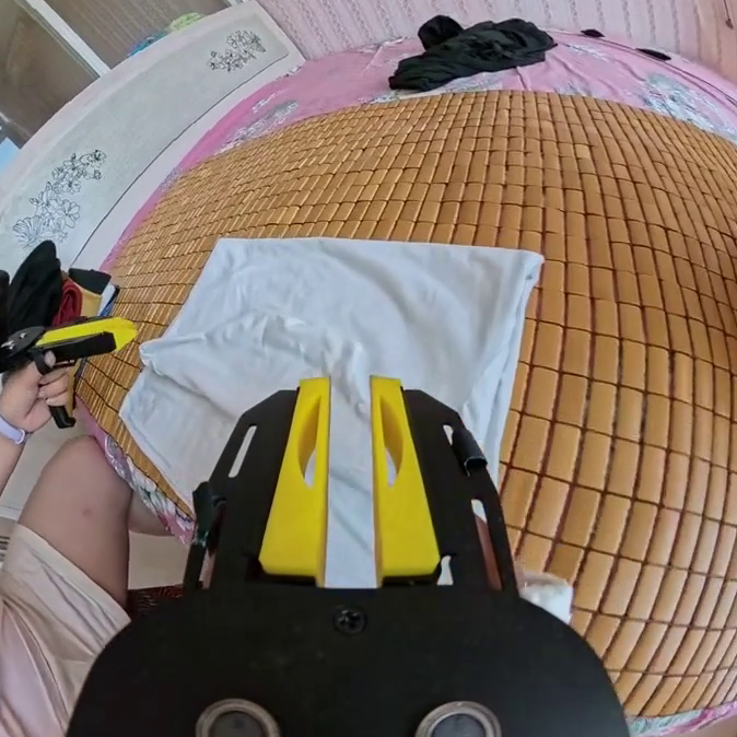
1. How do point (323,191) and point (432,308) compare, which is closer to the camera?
point (432,308)
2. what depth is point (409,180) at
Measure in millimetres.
350
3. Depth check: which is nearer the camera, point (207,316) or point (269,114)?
point (207,316)
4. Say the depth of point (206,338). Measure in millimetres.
334
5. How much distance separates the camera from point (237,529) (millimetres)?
60
